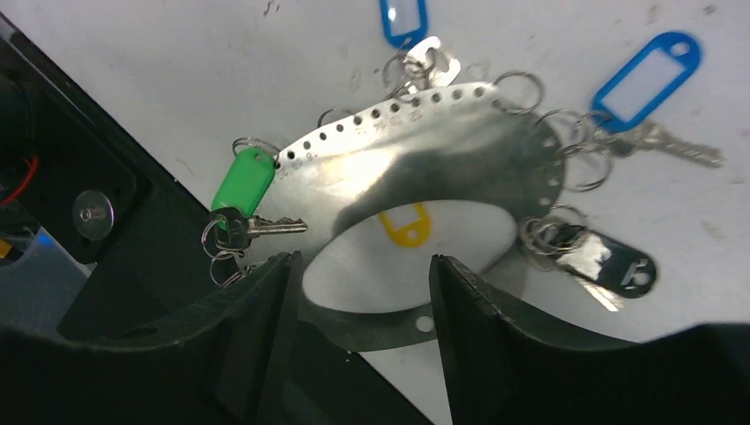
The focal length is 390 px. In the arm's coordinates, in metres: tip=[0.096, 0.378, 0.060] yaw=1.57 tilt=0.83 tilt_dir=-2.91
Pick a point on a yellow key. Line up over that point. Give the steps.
Yellow key: pixel (409, 236)
Spot straight below the gripper: (389, 241)
Offset right in the image ≈ 0.011 m
Offset up in the image ≈ 0.003 m
Image right, in the arm's axes = (cos(yaw), sin(yaw)) = (cos(1.57), sin(1.57)) = (0.001, 1.000)
Image up, in the arm's axes = (-sin(yaw), cos(yaw)) = (-1.000, 0.001)
Move = offset right × image right + offset up × image up = 0.011 × (0.001, 1.000) + 0.003 × (-1.000, 0.001) = (-0.003, 0.011) m
Goal = tip + move = (0.096, 0.378) + (-0.003, 0.011) = (0.093, 0.389) m
Distance to move = √((-0.003)² + 0.011²) = 0.011 m
Lined up before moving (within 0.02 m)? 0.011 < 0.02, so yes
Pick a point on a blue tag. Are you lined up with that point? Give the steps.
Blue tag: pixel (662, 65)
Spot straight below the gripper: (389, 241)
Offset right in the image ≈ 0.119 m
Offset up in the image ≈ 0.080 m
Image right, in the arm's axes = (cos(yaw), sin(yaw)) = (cos(1.57), sin(1.57)) = (0.001, 1.000)
Image up, in the arm's axes = (-sin(yaw), cos(yaw)) = (-1.000, 0.001)
Move = offset right × image right + offset up × image up = 0.119 × (0.001, 1.000) + 0.080 × (-1.000, 0.001) = (-0.080, 0.119) m
Goal = tip + move = (0.096, 0.378) + (-0.080, 0.119) = (0.016, 0.497) m
Distance to move = √((-0.080)² + 0.119²) = 0.143 m
Lined up (within 0.02 m)? 0.143 ≥ 0.02, so no
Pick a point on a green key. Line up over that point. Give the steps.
Green key: pixel (251, 173)
Spot straight below the gripper: (389, 241)
Offset right in the image ≈ -0.070 m
Offset up in the image ≈ 0.035 m
Image right, in the arm's axes = (cos(yaw), sin(yaw)) = (cos(1.57), sin(1.57)) = (0.001, 1.000)
Image up, in the arm's axes = (-sin(yaw), cos(yaw)) = (-1.000, 0.001)
Move = offset right × image right + offset up × image up = -0.070 × (0.001, 1.000) + 0.035 × (-1.000, 0.001) = (-0.035, -0.070) m
Goal = tip + move = (0.096, 0.378) + (-0.035, -0.070) = (0.061, 0.308) m
Distance to move = √((-0.035)² + (-0.070)²) = 0.078 m
Lined up before moving (within 0.02 m)? 0.078 ≥ 0.02, so no
